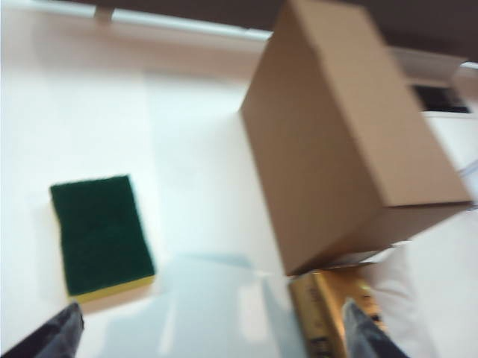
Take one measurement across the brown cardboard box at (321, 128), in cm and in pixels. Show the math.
Actual size ~ 19.0 cm
Edge pixels: (252, 149), (416, 100)
Apparent size = sqrt((416 - 252)**2 + (149 - 100)**2) = 171 px
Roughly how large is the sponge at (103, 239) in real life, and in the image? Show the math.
Actual size ~ 10.4 cm
Edge pixels: (93, 179), (113, 293)
Apparent size = sqrt((113 - 93)**2 + (293 - 179)**2) = 116 px
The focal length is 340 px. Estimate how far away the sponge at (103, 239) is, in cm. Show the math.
Distance from the camera = focal length * actual size / apparent size = 340 * 10.4 / 116 = 30.5 cm
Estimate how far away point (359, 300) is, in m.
0.308
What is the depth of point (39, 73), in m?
0.391
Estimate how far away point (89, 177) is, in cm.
34.6
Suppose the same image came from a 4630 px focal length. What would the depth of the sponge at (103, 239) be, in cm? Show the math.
Distance from the camera = focal length * actual size / apparent size = 4630 * 10.4 / 116 = 415.1 cm
